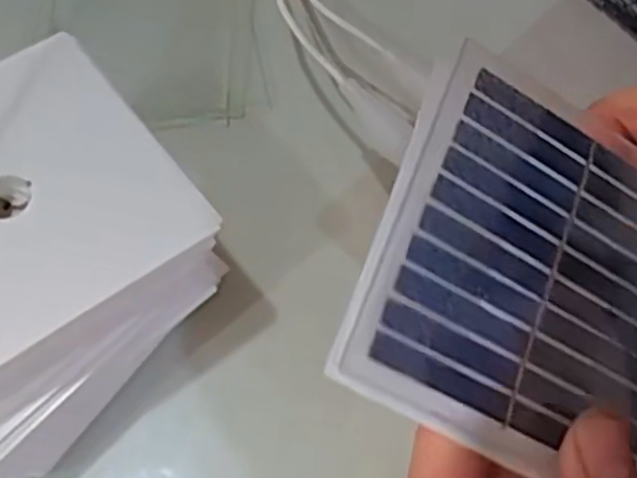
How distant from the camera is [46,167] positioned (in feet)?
0.831

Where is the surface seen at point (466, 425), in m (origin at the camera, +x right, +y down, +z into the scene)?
(0.034, 0.042, 0.181)

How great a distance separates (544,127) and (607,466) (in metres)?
0.083

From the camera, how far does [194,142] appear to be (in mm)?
339

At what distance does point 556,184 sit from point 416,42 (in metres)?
0.247

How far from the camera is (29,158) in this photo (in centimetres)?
25.5

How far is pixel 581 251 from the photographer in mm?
201

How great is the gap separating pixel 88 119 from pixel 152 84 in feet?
0.308

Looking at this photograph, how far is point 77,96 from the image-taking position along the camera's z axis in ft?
0.861

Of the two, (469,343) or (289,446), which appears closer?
(469,343)

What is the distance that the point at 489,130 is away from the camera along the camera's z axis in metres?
0.196

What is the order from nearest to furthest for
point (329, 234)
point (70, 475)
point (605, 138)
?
point (605, 138), point (70, 475), point (329, 234)

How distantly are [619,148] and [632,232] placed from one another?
2.3 cm

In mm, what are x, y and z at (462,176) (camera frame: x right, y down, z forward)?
(35, -15, 190)

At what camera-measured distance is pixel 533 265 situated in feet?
0.639

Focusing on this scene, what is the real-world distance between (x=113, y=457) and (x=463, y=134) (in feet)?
0.564

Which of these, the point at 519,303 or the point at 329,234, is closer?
the point at 519,303

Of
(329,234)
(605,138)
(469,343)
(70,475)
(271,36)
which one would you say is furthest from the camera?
(271,36)

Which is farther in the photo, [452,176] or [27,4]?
[27,4]

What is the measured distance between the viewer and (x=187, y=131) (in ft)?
1.116

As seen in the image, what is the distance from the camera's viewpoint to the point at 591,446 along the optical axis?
18.1cm

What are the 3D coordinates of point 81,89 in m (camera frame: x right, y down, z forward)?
(-0.079, -0.050, 0.264)

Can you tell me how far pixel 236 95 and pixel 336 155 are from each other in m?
0.053
